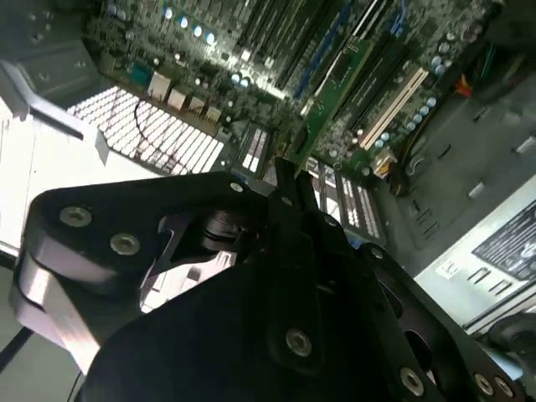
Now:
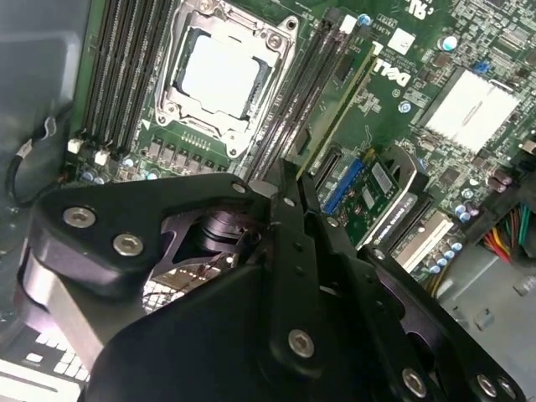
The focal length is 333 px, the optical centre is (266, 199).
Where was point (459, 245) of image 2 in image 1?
[433, 100]
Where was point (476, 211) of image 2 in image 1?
[450, 62]
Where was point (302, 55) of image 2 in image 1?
out of view
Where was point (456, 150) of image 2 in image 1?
[437, 0]
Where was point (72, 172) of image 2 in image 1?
[98, 7]
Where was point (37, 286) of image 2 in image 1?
on the gripper
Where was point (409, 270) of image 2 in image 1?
[387, 123]
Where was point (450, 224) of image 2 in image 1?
[426, 74]
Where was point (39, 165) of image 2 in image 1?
out of view
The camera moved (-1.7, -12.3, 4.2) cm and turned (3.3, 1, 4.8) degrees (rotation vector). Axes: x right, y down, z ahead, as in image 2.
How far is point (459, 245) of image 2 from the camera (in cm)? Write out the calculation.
Match in image 1: (433, 100)
Lens distortion: small
Corrected for the turn = (433, 100) rotated by (-3.3, -1, -4.8) degrees = (415, 108)
Parallax in y = 108 − 245 = -137 px
Pixels from centre = 108 − 199 = -91 px
Depth = (focal length × move down − pixels from centre × move ahead) ÷ parallax = (333 × (-12.3) − (-91) × 4.2) ÷ (-137) = (-4095.9 − (-382.2)) ÷ (-137) = -3713.7 ÷ (-137) = 27.1 cm
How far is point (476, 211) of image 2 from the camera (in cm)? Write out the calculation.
Match in image 1: (450, 62)
Lens distortion: small
Corrected for the turn = (450, 62) rotated by (-3.3, -1, -4.8) degrees = (428, 71)
Parallax in y = 71 − 211 = -140 px
Pixels from centre = 71 − 199 = -128 px
Depth = (focal length × move down − pixels from centre × move ahead) ÷ parallax = (333 × (-12.3) − (-128) × 4.2) ÷ (-140) = (-4095.9 − (-537.6)) ÷ (-140) = -3558.3 ÷ (-140) = 25.4 cm
